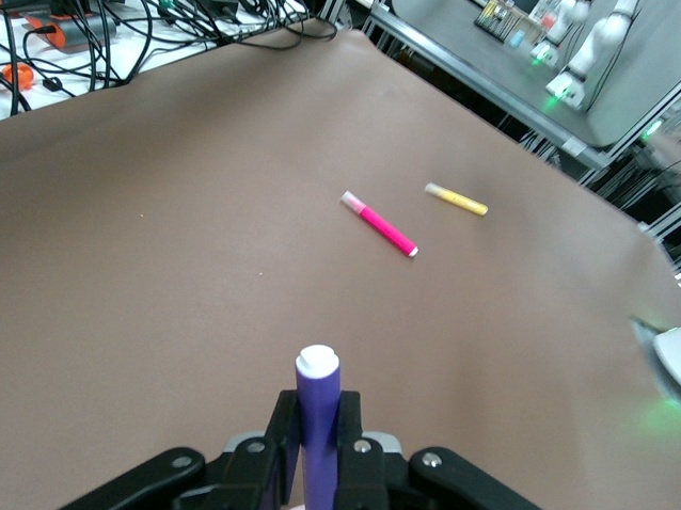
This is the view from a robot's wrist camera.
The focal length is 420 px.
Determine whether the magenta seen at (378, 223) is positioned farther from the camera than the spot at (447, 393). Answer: yes
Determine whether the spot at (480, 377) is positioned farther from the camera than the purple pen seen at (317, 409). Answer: yes
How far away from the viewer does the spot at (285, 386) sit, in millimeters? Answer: Somewhere near 361 millimeters.
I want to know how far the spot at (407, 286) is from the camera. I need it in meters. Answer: Approximately 0.520 meters.
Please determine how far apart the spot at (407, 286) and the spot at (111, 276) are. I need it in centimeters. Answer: Around 32.6 centimeters.
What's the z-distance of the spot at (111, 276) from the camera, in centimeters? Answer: It's roughly 35.3 centimeters from the lens.
